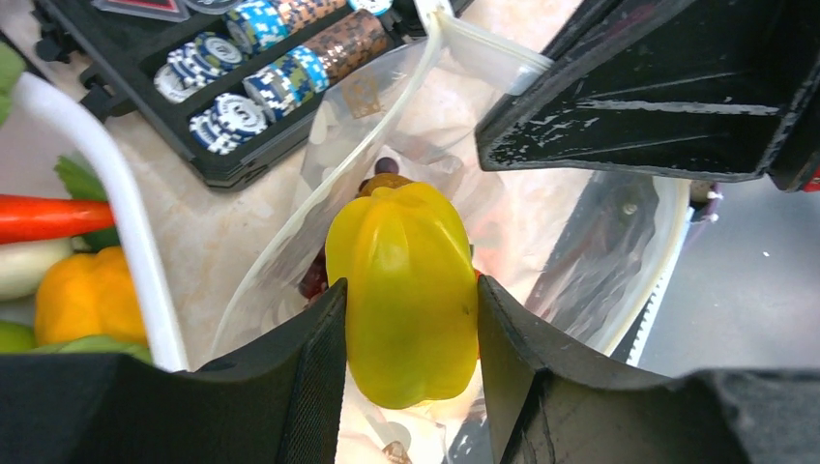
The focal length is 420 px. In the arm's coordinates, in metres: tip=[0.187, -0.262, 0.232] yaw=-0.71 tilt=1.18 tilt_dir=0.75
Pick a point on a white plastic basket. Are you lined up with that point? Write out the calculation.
White plastic basket: at (49, 130)
Where the gripper would land, going straight down: (416, 286)
Gap right in the picture ≈ -0.167 m
Gap up in the picture ≈ 0.081 m
Picture right, in the arm's axes = (cos(yaw), sin(yaw)) = (cos(-0.71), sin(-0.71)) = (0.758, -0.652)
Picture up, in the arm's axes = (-sin(yaw), cos(yaw)) = (0.652, 0.758)
Move = gap right × picture right + gap up × picture up = -0.167 × (0.758, -0.652) + 0.081 × (0.652, 0.758) = (-0.074, 0.170) m
Goal = tip + move = (0.187, -0.262) + (-0.074, 0.170) = (0.113, -0.092) m
Length of the move = √((-0.074)² + 0.170²) = 0.185 m
Lined up (within 0.02 m)? 0.185 ≥ 0.02, so no
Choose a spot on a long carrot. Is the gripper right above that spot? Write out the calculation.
Long carrot: at (35, 217)
Where the gripper would land, going straight down: (416, 286)
Gap right in the picture ≈ -0.192 m
Gap up in the picture ≈ 0.050 m
Picture right, in the arm's axes = (cos(yaw), sin(yaw)) = (cos(-0.71), sin(-0.71)) = (0.758, -0.652)
Picture up, in the arm's axes = (-sin(yaw), cos(yaw)) = (0.652, 0.758)
Move = gap right × picture right + gap up × picture up = -0.192 × (0.758, -0.652) + 0.050 × (0.652, 0.758) = (-0.113, 0.163) m
Goal = tip + move = (0.187, -0.262) + (-0.113, 0.163) = (0.074, -0.099) m
Length of the move = √((-0.113)² + 0.163²) = 0.198 m
Lined up (within 0.02 m)? 0.198 ≥ 0.02, so no
